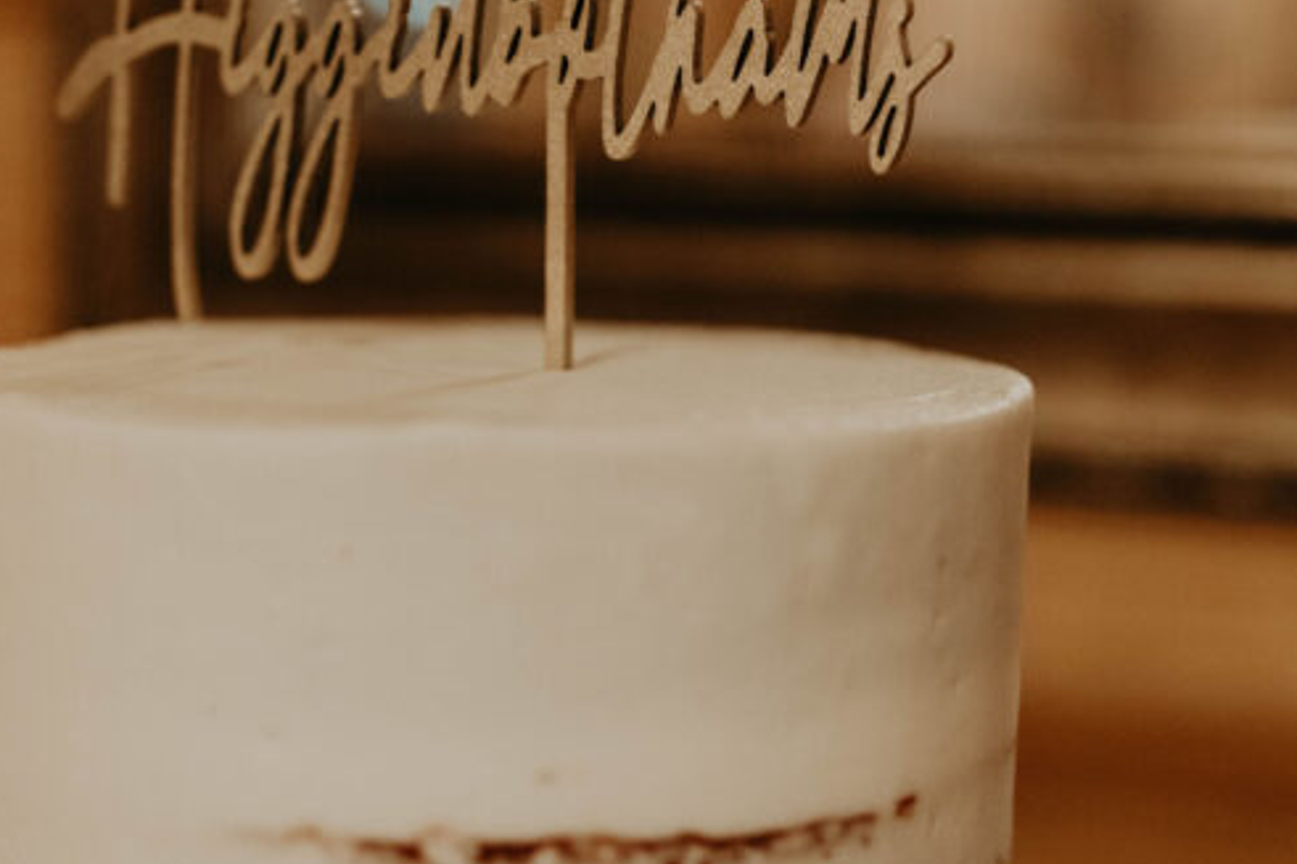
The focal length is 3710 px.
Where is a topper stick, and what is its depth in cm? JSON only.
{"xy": [561, 233], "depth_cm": 53.2}
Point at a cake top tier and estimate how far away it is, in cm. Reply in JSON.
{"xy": [466, 574], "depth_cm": 47.6}
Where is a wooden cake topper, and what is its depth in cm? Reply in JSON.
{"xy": [392, 43], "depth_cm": 53.2}
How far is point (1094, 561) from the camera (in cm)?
76.5
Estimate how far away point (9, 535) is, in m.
0.500
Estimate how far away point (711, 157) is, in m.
0.758
